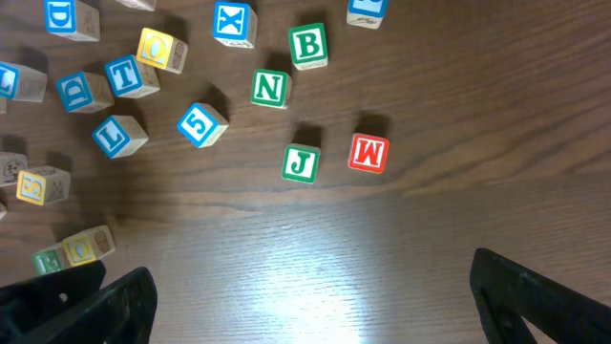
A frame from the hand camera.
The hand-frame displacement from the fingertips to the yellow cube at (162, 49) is 125 millimetres left, 56 millimetres up and 219 millimetres forward.
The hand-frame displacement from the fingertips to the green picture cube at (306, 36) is 2 millimetres right, 66 millimetres up and 210 millimetres forward.
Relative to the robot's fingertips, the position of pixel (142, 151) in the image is higher.
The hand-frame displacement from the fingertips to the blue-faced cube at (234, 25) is 59 millimetres left, 75 millimetres up and 218 millimetres forward.
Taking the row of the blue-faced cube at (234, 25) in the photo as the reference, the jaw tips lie below it.
